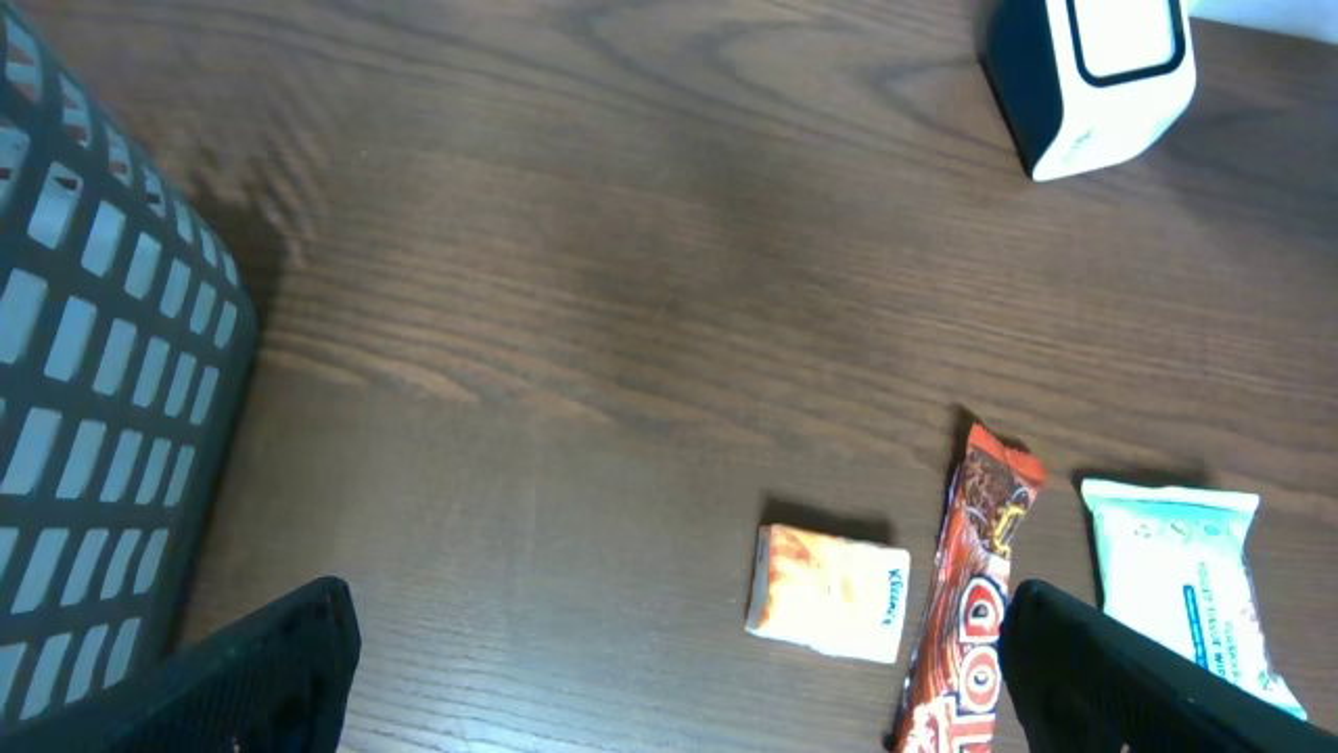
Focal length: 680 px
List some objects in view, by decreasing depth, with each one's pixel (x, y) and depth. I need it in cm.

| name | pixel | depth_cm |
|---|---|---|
| white black device | [1079, 86] | 37.2 |
| white teal packet | [1173, 569] | 34.9 |
| red snack stick wrapper | [952, 691] | 32.9 |
| small white orange packet | [831, 595] | 32.8 |
| gray plastic basket | [128, 325] | 24.3 |

